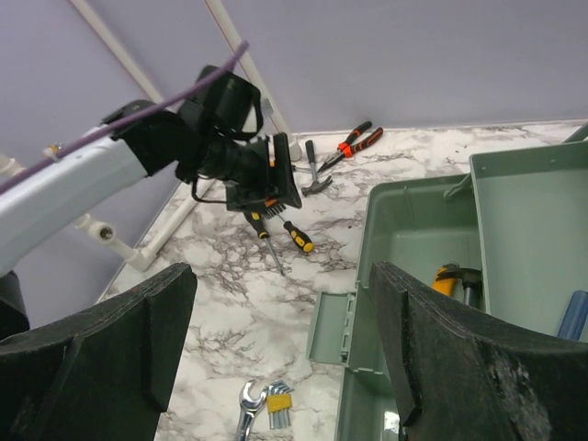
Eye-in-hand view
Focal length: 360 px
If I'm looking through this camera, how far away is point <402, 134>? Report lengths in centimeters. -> about 73 cm
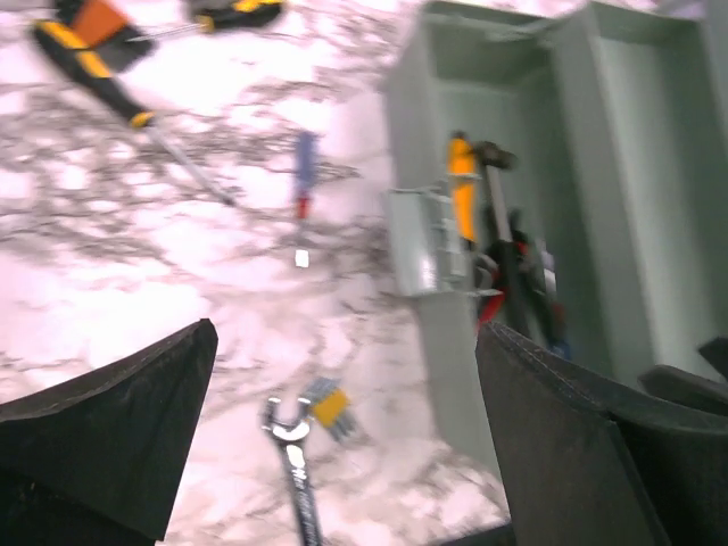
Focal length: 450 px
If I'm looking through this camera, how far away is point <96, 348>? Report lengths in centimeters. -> about 35 cm
